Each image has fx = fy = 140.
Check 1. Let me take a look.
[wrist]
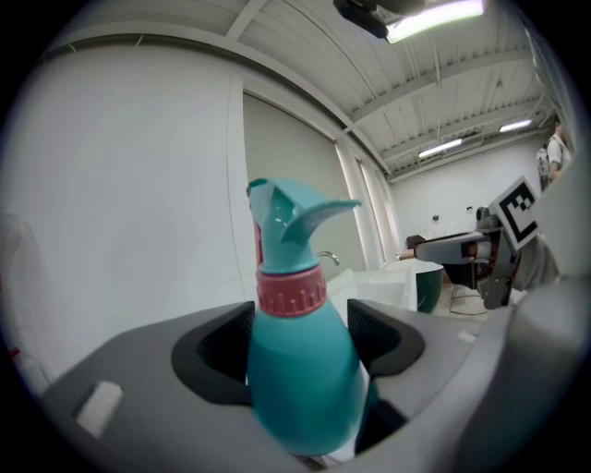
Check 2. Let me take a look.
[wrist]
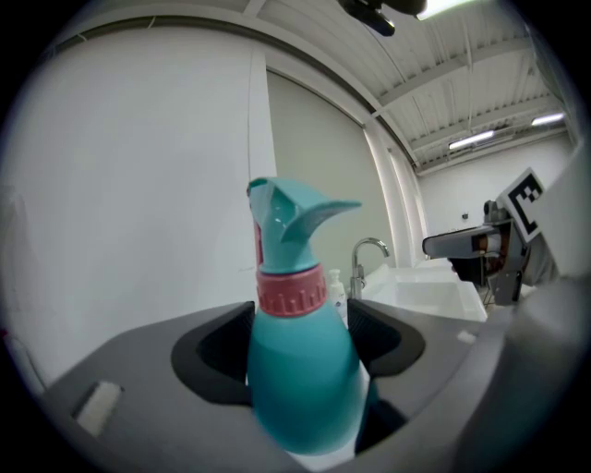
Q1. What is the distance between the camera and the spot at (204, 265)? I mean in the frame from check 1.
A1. ~0.40 meters

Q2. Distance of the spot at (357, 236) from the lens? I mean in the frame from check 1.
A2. ~1.63 meters

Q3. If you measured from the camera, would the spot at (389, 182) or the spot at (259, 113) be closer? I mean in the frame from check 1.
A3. the spot at (259, 113)

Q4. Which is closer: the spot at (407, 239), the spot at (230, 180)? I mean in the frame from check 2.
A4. the spot at (230, 180)

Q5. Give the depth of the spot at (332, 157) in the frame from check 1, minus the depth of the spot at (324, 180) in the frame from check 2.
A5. 0.86 meters

